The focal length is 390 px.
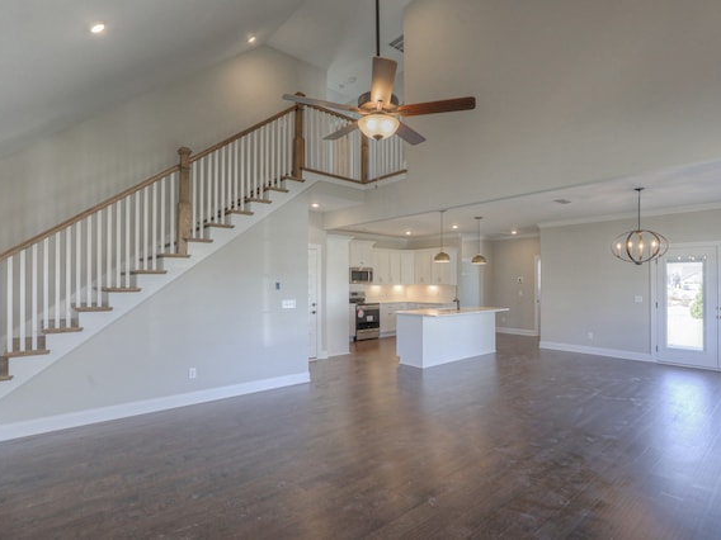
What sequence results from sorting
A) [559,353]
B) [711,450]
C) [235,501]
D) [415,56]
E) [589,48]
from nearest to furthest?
[235,501] → [711,450] → [589,48] → [415,56] → [559,353]

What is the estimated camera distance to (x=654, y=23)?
3.72 metres

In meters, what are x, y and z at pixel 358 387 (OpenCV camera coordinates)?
(-0.02, 1.63, 5.46)

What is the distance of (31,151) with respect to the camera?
473cm

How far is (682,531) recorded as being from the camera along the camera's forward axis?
224cm

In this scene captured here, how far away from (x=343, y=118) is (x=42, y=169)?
4.13 m

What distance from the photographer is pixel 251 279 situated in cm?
540

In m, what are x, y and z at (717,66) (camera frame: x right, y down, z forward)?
(3.21, -1.83, 3.37)

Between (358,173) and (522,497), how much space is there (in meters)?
5.37

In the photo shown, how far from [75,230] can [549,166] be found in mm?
5211

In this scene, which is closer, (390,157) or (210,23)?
(210,23)

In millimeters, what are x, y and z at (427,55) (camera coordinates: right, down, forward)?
(1008, -3230, 5842)

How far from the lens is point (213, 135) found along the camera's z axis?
20.2 ft

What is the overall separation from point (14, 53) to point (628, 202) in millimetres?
7330

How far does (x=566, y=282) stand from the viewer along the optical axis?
7.97 metres

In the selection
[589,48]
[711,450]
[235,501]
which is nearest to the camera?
[235,501]

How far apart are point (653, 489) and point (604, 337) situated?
17.8 ft

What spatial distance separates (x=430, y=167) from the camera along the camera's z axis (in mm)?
5641

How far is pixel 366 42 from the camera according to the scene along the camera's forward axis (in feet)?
24.1

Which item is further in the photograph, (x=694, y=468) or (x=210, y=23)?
(x=210, y=23)

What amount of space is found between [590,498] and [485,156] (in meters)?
3.86

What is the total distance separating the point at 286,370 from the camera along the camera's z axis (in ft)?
18.7

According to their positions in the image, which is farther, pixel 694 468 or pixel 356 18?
pixel 356 18
